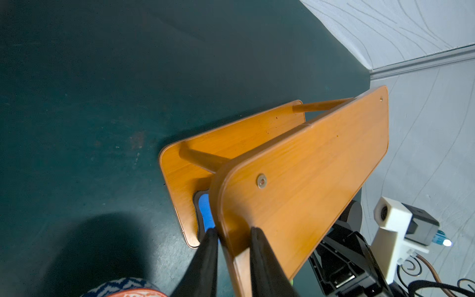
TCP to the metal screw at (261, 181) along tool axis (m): 0.02
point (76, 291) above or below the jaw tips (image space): below
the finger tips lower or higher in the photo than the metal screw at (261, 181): lower
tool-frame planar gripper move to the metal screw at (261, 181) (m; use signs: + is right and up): (+0.02, +0.02)
